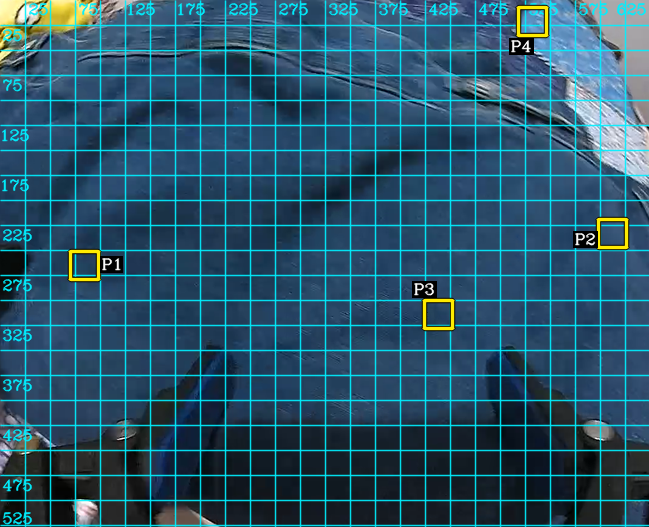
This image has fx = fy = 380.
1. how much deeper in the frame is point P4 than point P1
Estimated 8.2 inches.
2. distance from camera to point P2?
Estimated at 5.1 inches.
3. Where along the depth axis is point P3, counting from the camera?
Approximately 4.6 inches.
